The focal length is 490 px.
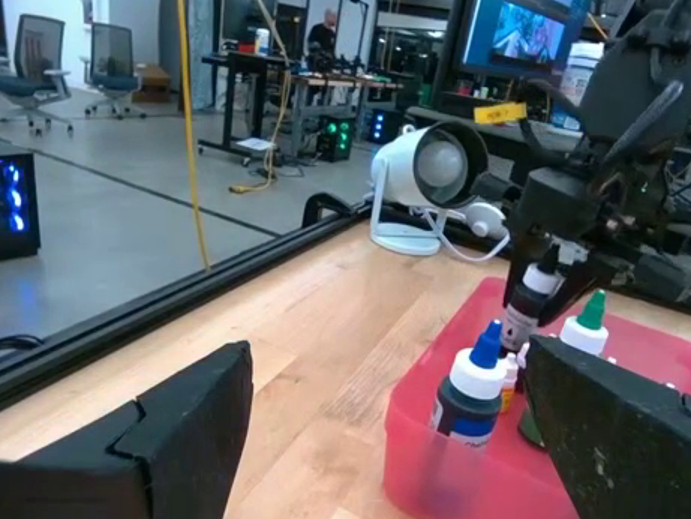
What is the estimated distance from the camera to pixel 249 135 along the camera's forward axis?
4371mm

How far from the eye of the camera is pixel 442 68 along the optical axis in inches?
46.60

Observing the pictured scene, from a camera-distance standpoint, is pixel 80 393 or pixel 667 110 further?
pixel 80 393

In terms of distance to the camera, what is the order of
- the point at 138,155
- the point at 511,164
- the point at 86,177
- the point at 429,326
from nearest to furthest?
the point at 429,326 < the point at 511,164 < the point at 86,177 < the point at 138,155

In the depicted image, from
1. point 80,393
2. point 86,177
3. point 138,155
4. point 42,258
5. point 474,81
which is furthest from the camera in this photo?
point 138,155

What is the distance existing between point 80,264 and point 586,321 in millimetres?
2281

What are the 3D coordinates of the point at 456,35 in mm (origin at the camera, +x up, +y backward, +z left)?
(533, -1160, -263)

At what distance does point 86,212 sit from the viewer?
272.5 centimetres

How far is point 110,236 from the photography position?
97.62 inches

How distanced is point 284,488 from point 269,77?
4.398 meters

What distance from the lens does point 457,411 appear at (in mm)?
248

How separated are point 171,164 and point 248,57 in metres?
1.044

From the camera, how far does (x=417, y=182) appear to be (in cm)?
61.0

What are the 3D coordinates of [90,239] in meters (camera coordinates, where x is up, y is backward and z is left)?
(0.102, -2.423, 1.286)

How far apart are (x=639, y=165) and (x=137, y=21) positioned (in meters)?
5.496

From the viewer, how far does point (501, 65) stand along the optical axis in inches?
48.29

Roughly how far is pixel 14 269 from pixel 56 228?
1.641 feet

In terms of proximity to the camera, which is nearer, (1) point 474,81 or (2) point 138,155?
(1) point 474,81

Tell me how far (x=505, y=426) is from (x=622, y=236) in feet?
0.540

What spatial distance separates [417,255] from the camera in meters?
0.671

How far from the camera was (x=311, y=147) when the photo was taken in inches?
179.94

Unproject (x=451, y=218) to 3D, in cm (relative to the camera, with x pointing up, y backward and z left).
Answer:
(6.4, -75.7, -16.5)

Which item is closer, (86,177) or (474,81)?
(474,81)
